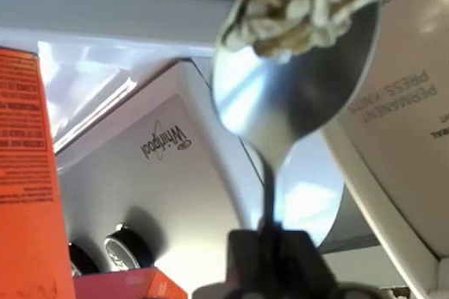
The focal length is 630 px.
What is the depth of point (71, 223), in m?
0.634
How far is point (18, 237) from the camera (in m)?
0.342
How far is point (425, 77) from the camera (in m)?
0.265
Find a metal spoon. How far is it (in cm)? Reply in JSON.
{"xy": [279, 100], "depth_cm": 14.8}
